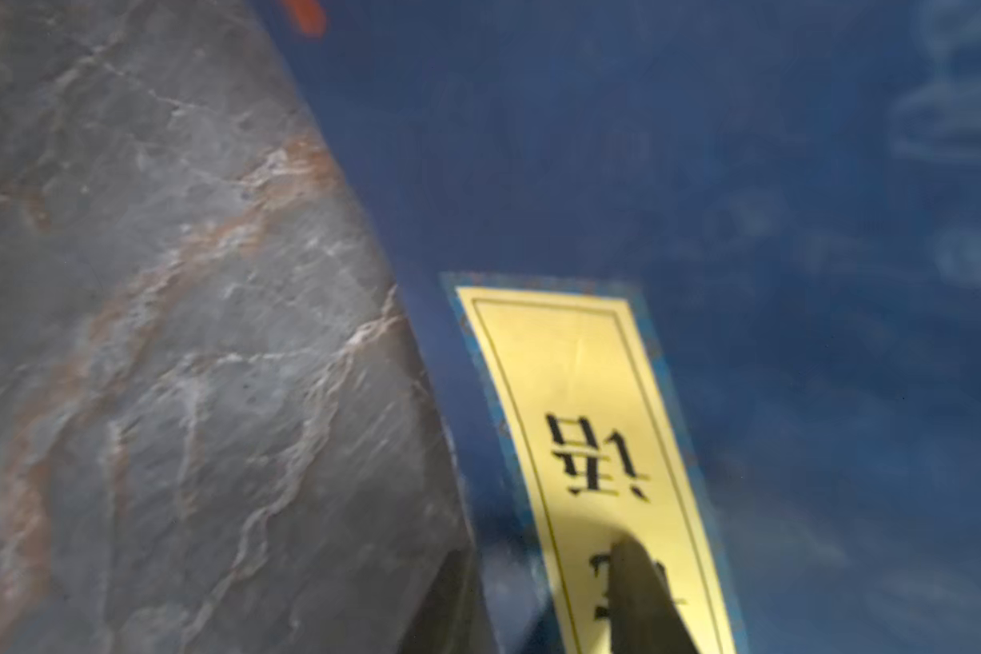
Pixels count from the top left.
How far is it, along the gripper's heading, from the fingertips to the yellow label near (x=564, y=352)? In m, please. 0.018 meters
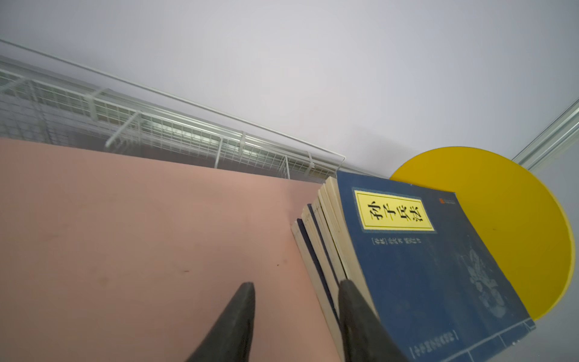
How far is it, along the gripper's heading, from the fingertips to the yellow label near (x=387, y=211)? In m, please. 0.081 meters
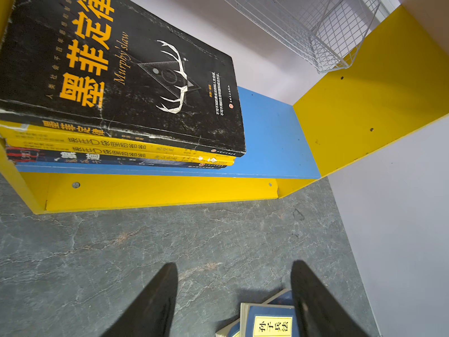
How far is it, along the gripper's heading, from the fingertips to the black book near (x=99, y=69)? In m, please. 0.123 meters
